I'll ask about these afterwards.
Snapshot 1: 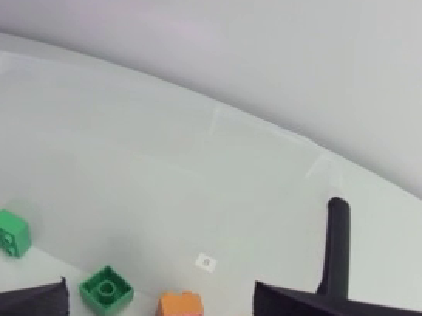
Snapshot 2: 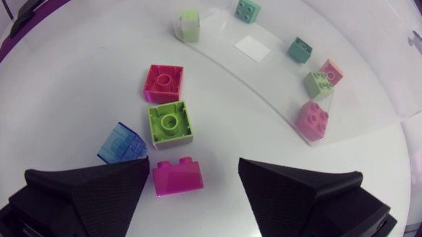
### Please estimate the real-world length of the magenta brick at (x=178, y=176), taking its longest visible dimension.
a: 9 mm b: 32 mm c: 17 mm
b

